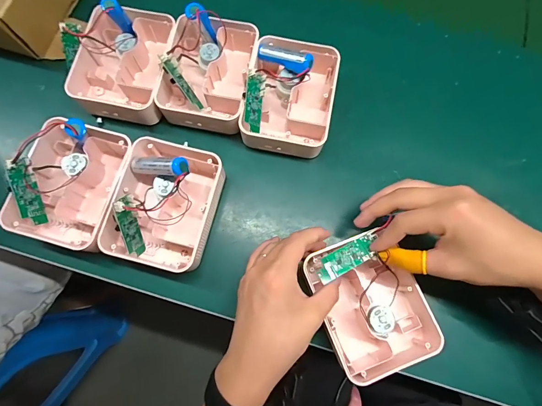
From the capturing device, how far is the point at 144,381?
3.769 ft

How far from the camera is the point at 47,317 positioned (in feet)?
2.259

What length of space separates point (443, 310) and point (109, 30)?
515 millimetres

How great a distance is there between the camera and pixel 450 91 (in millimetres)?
416

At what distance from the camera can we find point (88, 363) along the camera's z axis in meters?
0.850

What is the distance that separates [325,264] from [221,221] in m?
0.128

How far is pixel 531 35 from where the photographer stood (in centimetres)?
45.0

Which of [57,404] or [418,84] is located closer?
[418,84]

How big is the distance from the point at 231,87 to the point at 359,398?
0.445 m

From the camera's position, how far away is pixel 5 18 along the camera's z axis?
0.341 metres

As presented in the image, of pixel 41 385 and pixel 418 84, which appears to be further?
pixel 41 385

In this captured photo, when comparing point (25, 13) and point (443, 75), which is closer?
point (25, 13)

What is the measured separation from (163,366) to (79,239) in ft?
3.421

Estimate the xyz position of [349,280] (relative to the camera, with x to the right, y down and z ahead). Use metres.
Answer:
(0.085, 0.084, 0.348)

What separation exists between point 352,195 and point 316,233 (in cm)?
10.4

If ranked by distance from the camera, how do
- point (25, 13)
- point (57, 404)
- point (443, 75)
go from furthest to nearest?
point (57, 404) > point (443, 75) > point (25, 13)

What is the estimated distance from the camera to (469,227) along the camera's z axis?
248 millimetres

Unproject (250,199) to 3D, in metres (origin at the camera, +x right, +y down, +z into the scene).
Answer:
(-0.024, -0.005, 0.374)

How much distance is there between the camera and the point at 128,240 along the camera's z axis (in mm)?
326

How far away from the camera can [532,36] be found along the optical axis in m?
0.448

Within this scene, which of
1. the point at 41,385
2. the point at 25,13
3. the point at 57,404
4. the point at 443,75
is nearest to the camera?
the point at 25,13

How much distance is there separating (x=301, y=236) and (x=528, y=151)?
0.318 m

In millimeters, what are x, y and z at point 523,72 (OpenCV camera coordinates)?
(332, -171, 421)
